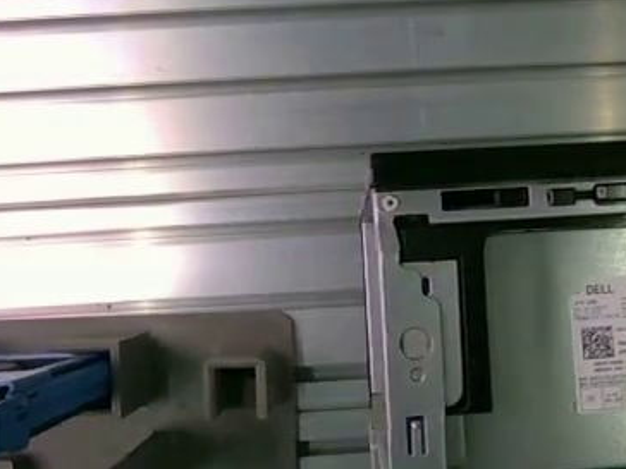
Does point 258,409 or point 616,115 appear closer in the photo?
point 258,409

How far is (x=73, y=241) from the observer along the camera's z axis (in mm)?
379

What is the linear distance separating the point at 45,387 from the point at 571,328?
0.194 m

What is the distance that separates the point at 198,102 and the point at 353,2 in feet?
0.333

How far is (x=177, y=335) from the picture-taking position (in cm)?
36.8

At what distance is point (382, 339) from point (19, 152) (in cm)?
26.8

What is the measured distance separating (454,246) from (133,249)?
22.5 cm

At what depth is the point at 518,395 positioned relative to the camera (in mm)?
207

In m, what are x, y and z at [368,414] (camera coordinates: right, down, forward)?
(0.030, 0.098, 0.365)

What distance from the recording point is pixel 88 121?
0.382 metres

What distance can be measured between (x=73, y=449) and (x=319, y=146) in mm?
207

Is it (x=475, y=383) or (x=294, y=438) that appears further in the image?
(x=294, y=438)

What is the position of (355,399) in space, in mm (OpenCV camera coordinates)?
(23, 89, 366)

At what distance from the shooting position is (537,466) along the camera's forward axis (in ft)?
0.674

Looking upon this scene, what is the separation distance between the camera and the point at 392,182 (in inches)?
7.89

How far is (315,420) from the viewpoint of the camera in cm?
36.6

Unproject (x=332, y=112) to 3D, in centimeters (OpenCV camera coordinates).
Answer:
(1.1, -6.7, 37.4)

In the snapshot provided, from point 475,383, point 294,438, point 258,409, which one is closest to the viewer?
point 475,383

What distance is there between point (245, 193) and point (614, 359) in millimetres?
223

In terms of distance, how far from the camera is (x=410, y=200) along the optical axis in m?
0.202

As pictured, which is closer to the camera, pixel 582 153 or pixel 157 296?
pixel 582 153

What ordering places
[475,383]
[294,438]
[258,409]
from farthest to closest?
1. [294,438]
2. [258,409]
3. [475,383]

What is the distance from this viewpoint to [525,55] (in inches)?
14.59
